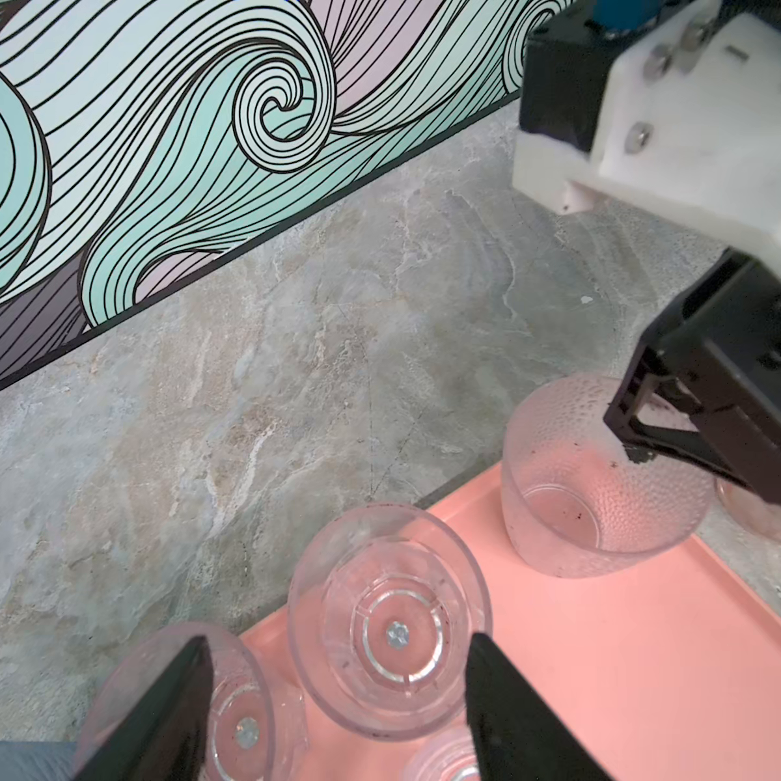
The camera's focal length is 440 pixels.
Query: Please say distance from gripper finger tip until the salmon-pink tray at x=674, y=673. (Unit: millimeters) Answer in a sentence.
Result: The salmon-pink tray at x=674, y=673 is located 227 millimeters from the end effector's fingertips.
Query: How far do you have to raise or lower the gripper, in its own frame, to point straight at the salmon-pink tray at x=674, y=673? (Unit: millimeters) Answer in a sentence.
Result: The up/down move of the end effector in its own frame that lines it up with the salmon-pink tray at x=674, y=673 is 129 millimeters down.
